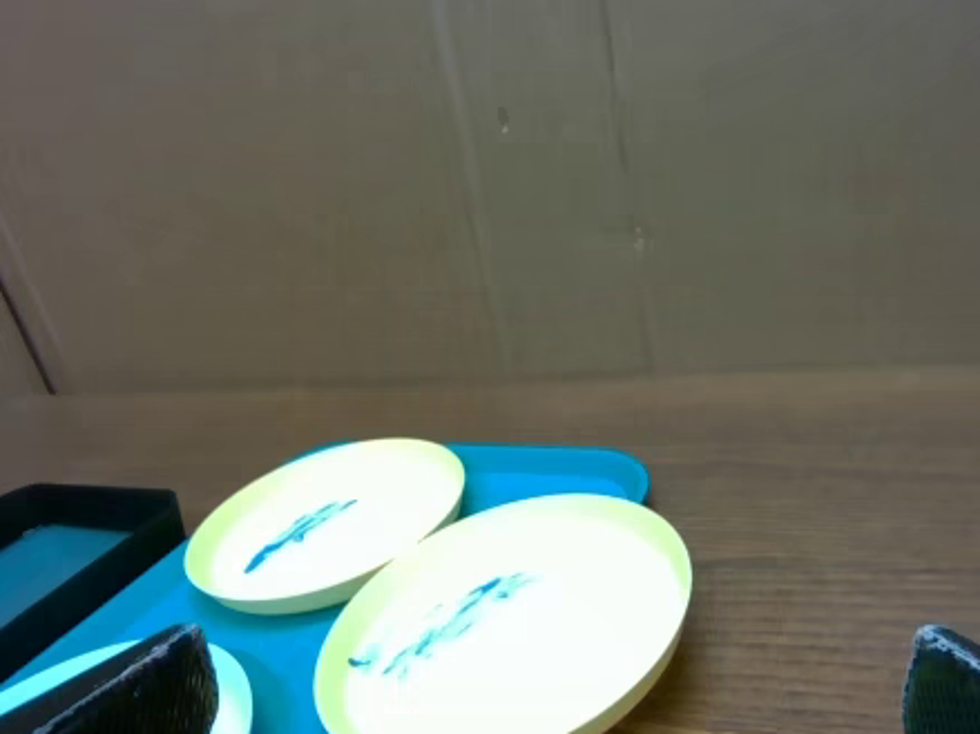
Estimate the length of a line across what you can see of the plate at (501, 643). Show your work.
Real size ≈ 18.0 cm
Edges: (327, 730), (686, 551)
Apparent size = √((686 - 327)² + (730 - 551)²) = 401 px
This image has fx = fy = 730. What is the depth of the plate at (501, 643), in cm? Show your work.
Depth = focal length · real size / apparent size = 730 · 18.0 / 401 = 32.8 cm
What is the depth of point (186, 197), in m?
0.75
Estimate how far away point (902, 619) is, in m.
0.34
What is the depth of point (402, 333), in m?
0.73
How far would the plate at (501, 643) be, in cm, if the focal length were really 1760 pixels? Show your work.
Depth = focal length · real size / apparent size = 1760 · 18.0 / 401 = 79.0 cm
